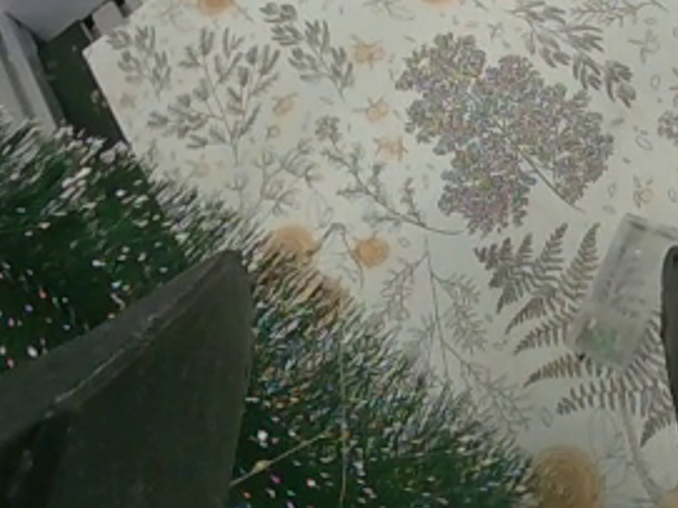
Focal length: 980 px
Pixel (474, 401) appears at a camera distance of 52.1cm.
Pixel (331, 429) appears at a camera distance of 29.9cm.
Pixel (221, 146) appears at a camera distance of 65.7cm.
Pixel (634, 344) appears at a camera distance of 49.2cm.
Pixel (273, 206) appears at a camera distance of 62.2cm.
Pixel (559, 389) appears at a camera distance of 50.3cm.
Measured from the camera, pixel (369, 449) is 30.6cm away.
